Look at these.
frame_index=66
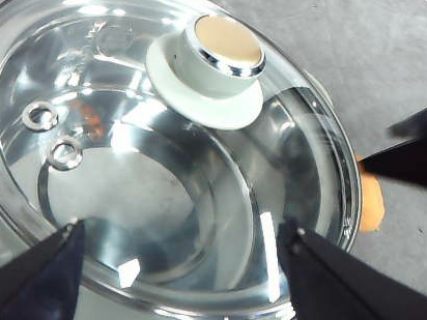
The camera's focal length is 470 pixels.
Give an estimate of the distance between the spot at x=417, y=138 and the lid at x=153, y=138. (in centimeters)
About 19.3 cm
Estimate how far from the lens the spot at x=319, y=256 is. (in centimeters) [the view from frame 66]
About 9.2 cm
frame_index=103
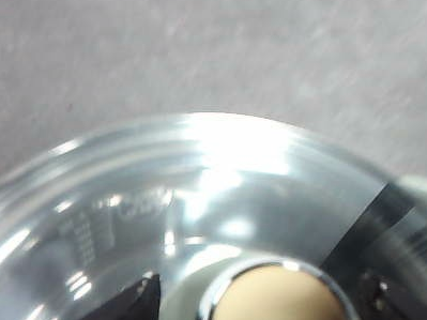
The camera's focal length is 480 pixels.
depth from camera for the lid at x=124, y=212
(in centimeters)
About 22.7 cm
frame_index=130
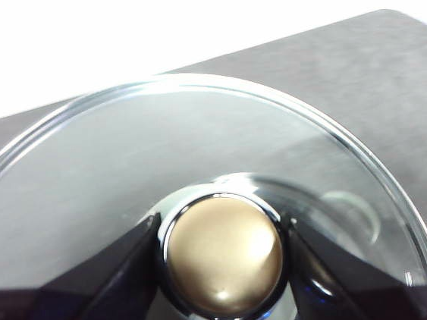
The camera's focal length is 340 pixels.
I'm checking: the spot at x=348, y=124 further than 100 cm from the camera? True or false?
False
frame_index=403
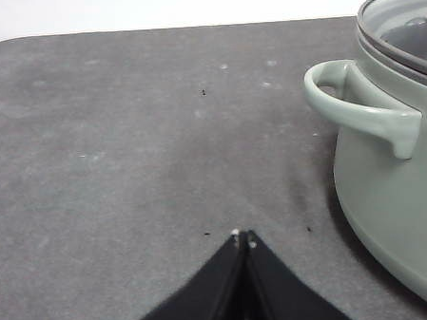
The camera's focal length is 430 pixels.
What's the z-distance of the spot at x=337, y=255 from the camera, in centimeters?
About 28.1 cm
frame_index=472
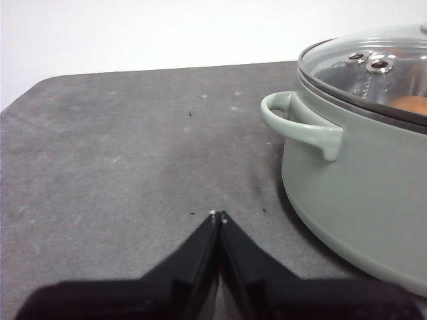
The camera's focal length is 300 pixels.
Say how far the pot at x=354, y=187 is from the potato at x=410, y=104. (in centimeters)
About 12.9 cm
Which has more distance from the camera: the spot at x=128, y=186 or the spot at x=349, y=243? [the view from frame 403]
The spot at x=128, y=186
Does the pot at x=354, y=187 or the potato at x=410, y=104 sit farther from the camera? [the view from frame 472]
The potato
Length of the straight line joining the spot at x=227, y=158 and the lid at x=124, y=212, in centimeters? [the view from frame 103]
About 5.5 cm
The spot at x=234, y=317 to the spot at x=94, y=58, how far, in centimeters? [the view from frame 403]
About 59.3 cm
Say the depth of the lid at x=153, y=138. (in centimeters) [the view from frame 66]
About 37.7 cm
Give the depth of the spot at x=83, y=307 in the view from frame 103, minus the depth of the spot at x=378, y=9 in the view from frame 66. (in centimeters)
-63.0 cm
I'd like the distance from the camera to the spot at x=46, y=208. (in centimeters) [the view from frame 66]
About 32.2 cm
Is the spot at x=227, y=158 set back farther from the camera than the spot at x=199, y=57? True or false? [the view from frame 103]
False
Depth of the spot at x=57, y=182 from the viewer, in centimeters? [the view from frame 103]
About 21.0 cm
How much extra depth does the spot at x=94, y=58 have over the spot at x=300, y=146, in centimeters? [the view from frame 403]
About 24.2 cm
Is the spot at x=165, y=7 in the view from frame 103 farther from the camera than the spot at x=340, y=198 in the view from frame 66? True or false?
True
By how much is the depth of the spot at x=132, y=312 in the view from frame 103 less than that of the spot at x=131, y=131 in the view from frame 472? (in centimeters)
35.8 cm
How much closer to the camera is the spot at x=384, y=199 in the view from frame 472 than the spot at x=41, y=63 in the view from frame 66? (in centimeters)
9.5 cm
